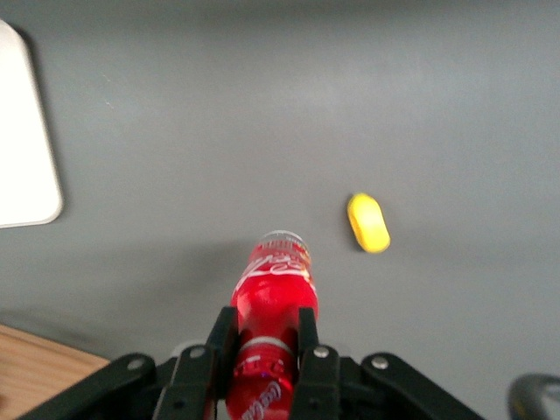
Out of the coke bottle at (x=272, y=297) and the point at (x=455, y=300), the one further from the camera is the point at (x=455, y=300).
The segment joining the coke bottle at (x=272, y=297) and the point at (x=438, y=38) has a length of 47.0cm.
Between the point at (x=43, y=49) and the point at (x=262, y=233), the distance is 38.6cm.
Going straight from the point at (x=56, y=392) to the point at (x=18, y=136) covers 35.2cm.
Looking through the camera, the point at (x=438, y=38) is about 46.4cm away.
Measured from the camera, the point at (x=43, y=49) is 44.5cm away.
